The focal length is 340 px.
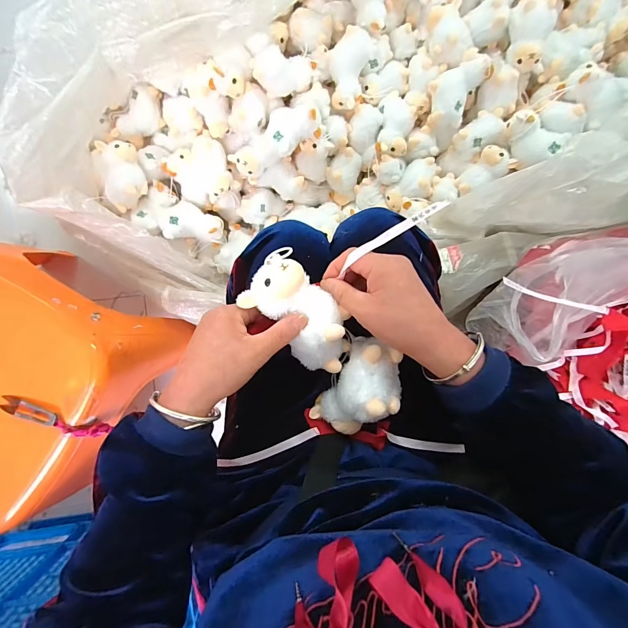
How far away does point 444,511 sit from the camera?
30.5 centimetres

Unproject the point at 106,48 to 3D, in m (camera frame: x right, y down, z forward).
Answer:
(-0.305, -0.390, 0.500)

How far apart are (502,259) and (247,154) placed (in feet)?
1.711

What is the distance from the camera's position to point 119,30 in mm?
510

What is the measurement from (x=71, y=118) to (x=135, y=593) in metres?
0.611

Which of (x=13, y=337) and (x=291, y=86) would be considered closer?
(x=13, y=337)

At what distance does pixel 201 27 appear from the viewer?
21.72 inches

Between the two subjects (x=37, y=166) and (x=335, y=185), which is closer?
(x=37, y=166)

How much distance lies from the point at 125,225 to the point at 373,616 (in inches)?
23.42

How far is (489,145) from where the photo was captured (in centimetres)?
63.8

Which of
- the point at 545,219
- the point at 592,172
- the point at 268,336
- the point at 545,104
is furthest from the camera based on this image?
the point at 545,104

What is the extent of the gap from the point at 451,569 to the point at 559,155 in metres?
0.519

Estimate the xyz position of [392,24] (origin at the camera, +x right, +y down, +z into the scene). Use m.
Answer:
(0.156, -0.575, 0.677)

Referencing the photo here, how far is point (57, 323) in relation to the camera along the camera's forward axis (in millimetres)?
549

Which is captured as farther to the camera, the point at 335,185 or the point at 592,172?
the point at 335,185

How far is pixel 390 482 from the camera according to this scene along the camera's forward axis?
12.96 inches

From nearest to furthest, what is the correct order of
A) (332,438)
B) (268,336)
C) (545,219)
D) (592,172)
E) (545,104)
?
(268,336) < (332,438) < (592,172) < (545,219) < (545,104)

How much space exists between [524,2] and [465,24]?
0.306 feet

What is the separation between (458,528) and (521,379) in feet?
0.443

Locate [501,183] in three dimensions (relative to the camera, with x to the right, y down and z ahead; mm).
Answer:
(280, -196, 508)

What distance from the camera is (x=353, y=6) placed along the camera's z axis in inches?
25.94

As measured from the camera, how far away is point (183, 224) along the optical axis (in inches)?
27.00

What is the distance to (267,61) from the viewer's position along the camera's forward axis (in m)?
0.599
